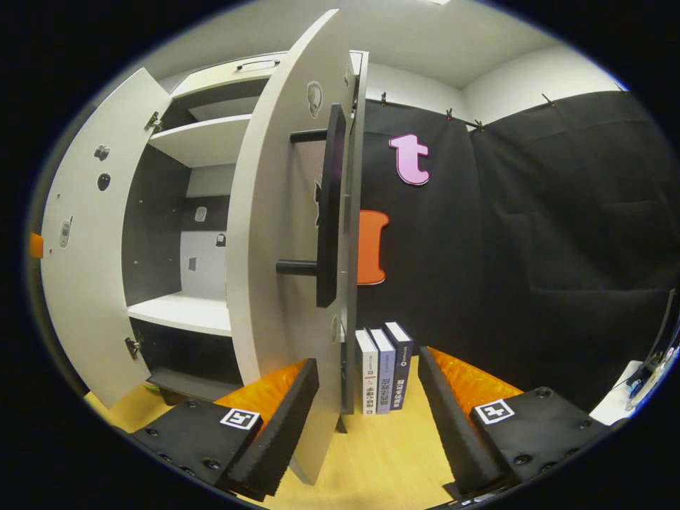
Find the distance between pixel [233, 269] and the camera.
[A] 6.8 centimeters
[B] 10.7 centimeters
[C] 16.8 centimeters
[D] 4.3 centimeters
[B] 10.7 centimeters
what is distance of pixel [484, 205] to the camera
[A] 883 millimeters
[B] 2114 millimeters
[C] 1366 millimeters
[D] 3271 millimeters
[A] 883 millimeters
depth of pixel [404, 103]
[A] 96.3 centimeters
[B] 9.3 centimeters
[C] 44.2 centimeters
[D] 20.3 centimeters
[A] 96.3 centimeters
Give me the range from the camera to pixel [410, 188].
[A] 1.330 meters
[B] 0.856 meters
[B] 0.856 meters
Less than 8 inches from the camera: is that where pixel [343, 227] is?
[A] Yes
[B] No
[B] No
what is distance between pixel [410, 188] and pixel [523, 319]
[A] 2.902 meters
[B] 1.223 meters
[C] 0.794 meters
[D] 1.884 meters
[C] 0.794 meters
